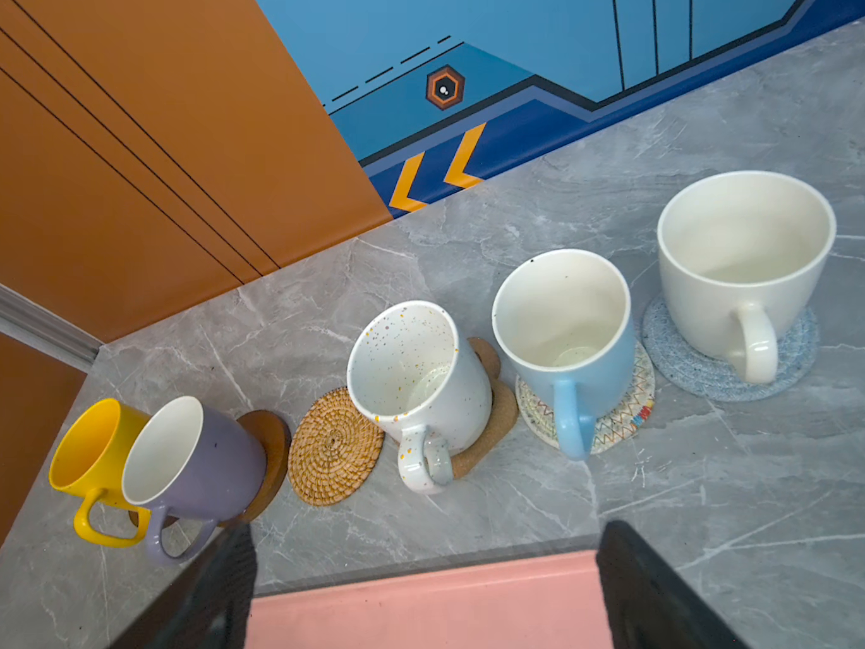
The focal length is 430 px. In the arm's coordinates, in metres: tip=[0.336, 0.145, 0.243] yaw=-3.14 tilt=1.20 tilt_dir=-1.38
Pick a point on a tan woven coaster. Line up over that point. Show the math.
Tan woven coaster: at (340, 441)
Going straight down, the gripper lands at: (596, 624)
Gap right in the picture ≈ -0.203 m
Gap up in the picture ≈ 0.141 m
Picture right, in the arm's axes = (cos(yaw), sin(yaw)) = (cos(-3.14), sin(-3.14)) = (-1.000, -0.002)
Picture up, in the arm's axes = (-sin(yaw), cos(yaw)) = (0.002, -1.000)
Move = gap right × picture right + gap up × picture up = -0.203 × (-1.000, -0.002) + 0.141 × (0.002, -1.000) = (0.203, -0.141) m
New position = tip + move = (0.336, 0.145) + (0.203, -0.141) = (0.539, 0.004) m
Length of the move = √(0.203² + (-0.141)²) = 0.247 m
Lined up to begin with (within 0.02 m)? 0.247 ≥ 0.02, so no
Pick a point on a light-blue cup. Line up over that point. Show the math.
Light-blue cup: at (563, 304)
Going straight down, the gripper lands at: (596, 624)
Gap right in the picture ≈ 0.030 m (measured in the arm's xy plane; from this camera angle, the point appears left of the landing spot)
Gap up in the picture ≈ 0.172 m
Picture right, in the arm's axes = (cos(yaw), sin(yaw)) = (cos(-3.14), sin(-3.14)) = (-1.000, -0.002)
Picture up, in the arm's axes = (-sin(yaw), cos(yaw)) = (0.002, -1.000)
Move = gap right × picture right + gap up × picture up = 0.030 × (-1.000, -0.002) + 0.172 × (0.002, -1.000) = (-0.030, -0.172) m
New position = tip + move = (0.336, 0.145) + (-0.030, -0.172) = (0.306, -0.027) m
Length of the move = √((-0.030)² + (-0.172)²) = 0.175 m
Lined up to begin with (within 0.02 m)? 0.175 ≥ 0.02, so no
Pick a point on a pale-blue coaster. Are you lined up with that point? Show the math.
Pale-blue coaster: at (706, 376)
Going straight down, the gripper lands at: (596, 624)
Gap right in the picture ≈ 0.108 m
Gap up in the picture ≈ 0.129 m
Picture right, in the arm's axes = (cos(yaw), sin(yaw)) = (cos(-3.14), sin(-3.14)) = (-1.000, -0.002)
Picture up, in the arm's axes = (-sin(yaw), cos(yaw)) = (0.002, -1.000)
Move = gap right × picture right + gap up × picture up = 0.108 × (-1.000, -0.002) + 0.129 × (0.002, -1.000) = (-0.108, -0.129) m
New position = tip + move = (0.336, 0.145) + (-0.108, -0.129) = (0.228, 0.016) m
Length of the move = √((-0.108)² + (-0.129)²) = 0.168 m
Lined up (within 0.02 m)? 0.168 ≥ 0.02, so no
